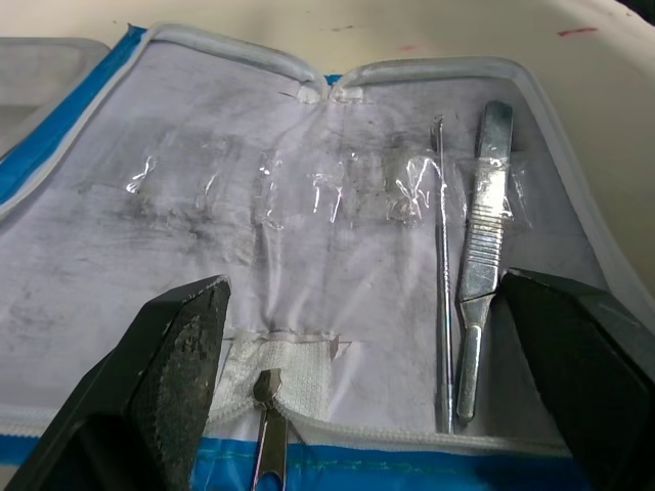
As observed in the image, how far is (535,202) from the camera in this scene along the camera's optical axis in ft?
0.374

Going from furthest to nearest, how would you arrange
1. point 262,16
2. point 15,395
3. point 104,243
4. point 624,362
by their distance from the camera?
point 262,16 → point 104,243 → point 15,395 → point 624,362

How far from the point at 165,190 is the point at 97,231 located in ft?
0.070

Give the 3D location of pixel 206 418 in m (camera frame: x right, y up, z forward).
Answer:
(-0.025, -0.035, 0.082)

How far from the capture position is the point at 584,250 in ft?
0.330

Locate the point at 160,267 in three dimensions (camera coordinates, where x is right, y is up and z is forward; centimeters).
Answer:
(-4.4, -0.6, 10.7)

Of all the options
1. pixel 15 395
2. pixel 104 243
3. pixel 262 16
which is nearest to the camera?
pixel 15 395

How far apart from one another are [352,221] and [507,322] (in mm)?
47

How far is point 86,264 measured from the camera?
0.343 ft

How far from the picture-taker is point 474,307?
97mm

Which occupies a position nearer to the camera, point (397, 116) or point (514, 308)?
point (514, 308)

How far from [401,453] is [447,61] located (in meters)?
0.140

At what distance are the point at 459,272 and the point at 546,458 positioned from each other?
1.72 inches

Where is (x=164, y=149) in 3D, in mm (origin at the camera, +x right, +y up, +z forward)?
(-53, 31, 129)

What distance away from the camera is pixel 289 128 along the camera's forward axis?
14.2 cm

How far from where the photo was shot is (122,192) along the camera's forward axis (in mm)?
118

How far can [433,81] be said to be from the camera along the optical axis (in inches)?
6.02

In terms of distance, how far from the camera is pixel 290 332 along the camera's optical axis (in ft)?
0.320

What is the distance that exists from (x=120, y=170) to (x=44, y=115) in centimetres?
5.1

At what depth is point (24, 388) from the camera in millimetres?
83

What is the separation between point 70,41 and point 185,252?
166 mm

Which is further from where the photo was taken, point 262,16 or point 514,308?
point 262,16

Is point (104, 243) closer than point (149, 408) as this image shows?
No
